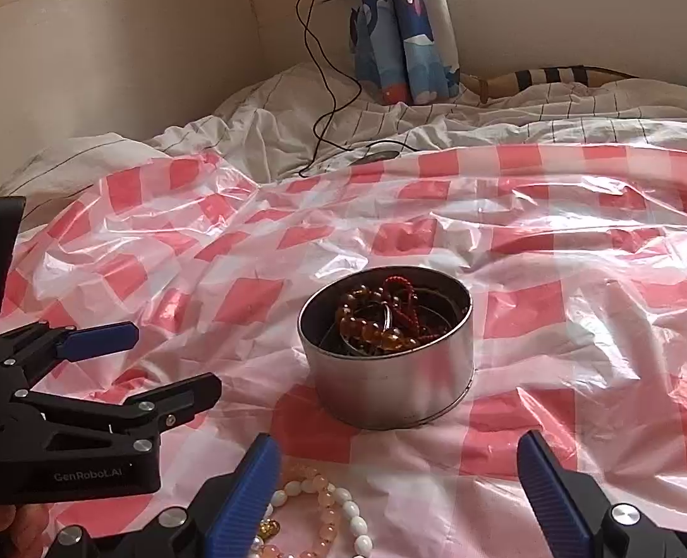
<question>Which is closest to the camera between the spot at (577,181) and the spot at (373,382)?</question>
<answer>the spot at (373,382)</answer>
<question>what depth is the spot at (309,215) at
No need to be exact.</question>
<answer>around 0.46 meters</answer>
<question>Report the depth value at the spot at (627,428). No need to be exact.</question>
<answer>around 0.14 meters</answer>
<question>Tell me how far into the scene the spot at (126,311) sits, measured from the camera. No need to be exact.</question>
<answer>around 0.36 meters</answer>
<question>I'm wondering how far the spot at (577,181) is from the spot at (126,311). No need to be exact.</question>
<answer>around 0.51 meters</answer>
